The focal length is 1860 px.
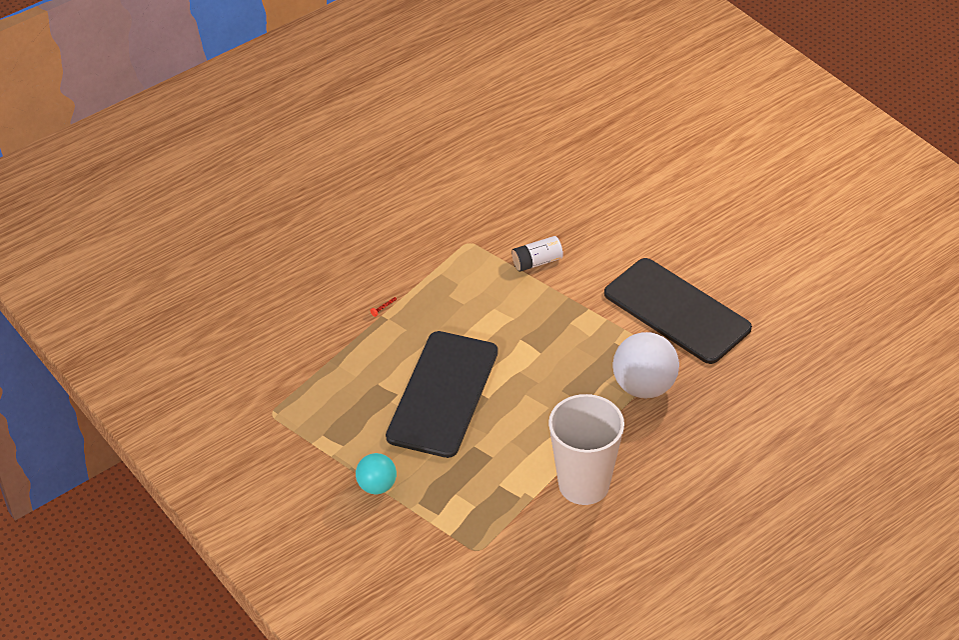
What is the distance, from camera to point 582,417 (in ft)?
5.864

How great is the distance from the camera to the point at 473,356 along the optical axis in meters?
1.921

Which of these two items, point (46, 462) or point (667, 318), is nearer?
point (667, 318)

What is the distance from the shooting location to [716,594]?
1727 mm

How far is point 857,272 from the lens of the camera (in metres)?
2.006

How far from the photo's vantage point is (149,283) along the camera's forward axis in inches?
79.26

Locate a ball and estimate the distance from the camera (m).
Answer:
[376,473], 1.785 m

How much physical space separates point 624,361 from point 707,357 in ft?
0.363

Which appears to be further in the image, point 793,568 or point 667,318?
point 667,318

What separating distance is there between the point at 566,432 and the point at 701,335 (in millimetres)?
226

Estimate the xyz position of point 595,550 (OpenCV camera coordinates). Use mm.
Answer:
(110, 218, 1764)

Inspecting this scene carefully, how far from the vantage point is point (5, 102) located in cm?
211.2

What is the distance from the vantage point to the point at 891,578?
1736 mm

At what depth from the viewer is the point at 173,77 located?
2248mm

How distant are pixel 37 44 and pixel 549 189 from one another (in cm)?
60.0

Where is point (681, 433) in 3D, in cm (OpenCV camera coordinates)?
(20.2, 11.3, 185.9)

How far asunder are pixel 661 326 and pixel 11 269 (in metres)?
0.710

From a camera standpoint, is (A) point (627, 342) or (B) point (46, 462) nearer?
(A) point (627, 342)
